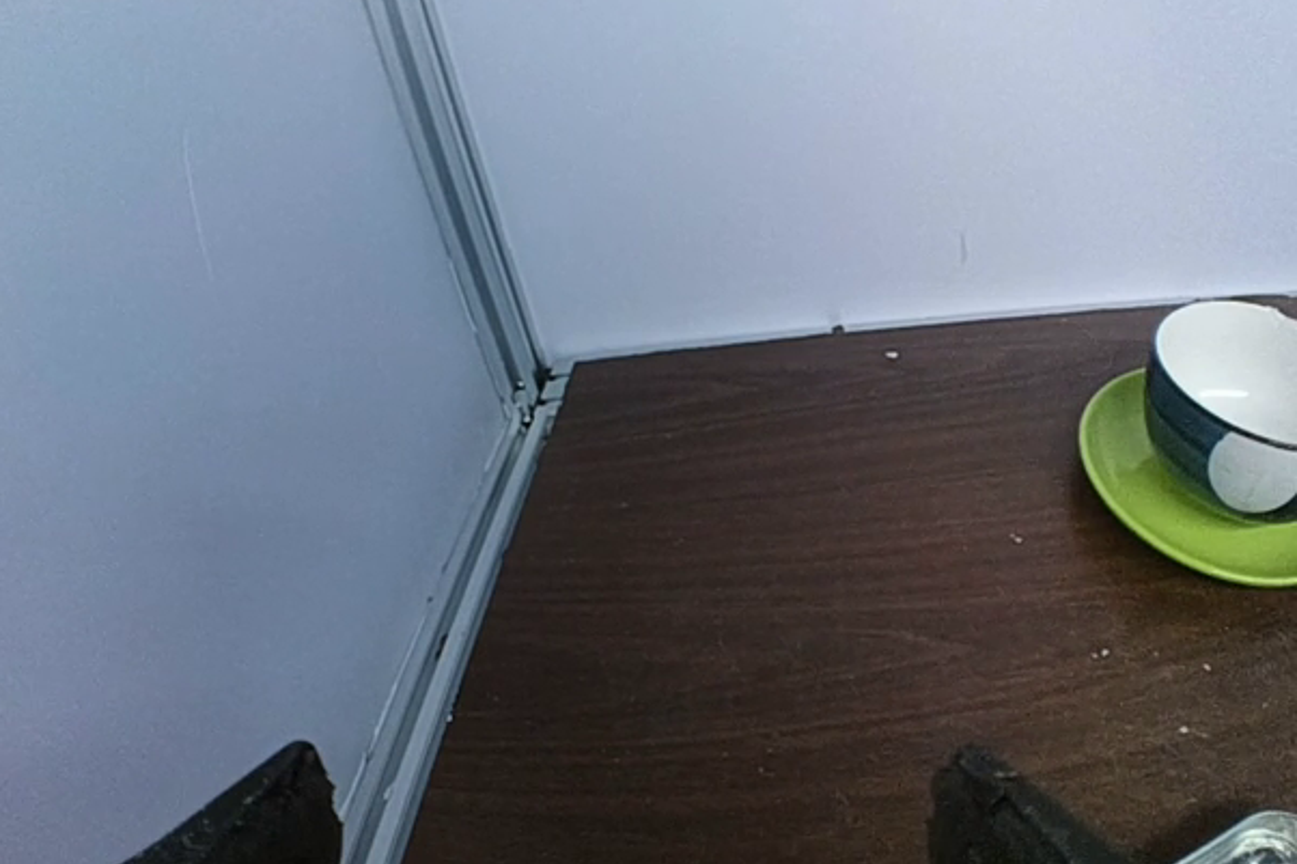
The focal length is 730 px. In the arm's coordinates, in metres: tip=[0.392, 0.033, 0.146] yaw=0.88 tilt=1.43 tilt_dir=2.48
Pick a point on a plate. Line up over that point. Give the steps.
Plate: at (1226, 548)
Where the gripper would land: below the picture
Error right in the picture ≈ 0.225 m
Error up in the picture ≈ 0.115 m
Picture right, in the arm's axes = (cos(yaw), sin(yaw)) = (cos(0.88), sin(0.88)) = (0.637, 0.771)
Picture up, in the arm's axes = (-sin(yaw), cos(yaw)) = (-0.771, 0.637)
Move = error right × picture right + error up × picture up = 0.225 × (0.637, 0.771) + 0.115 × (-0.771, 0.637) = (0.055, 0.247) m
Goal = tip + move = (0.392, 0.033) + (0.055, 0.247) = (0.447, 0.280) m
Distance to move = √(0.055² + 0.247²) = 0.253 m
Lined up to begin with (within 0.02 m)? 0.253 ≥ 0.02, so no
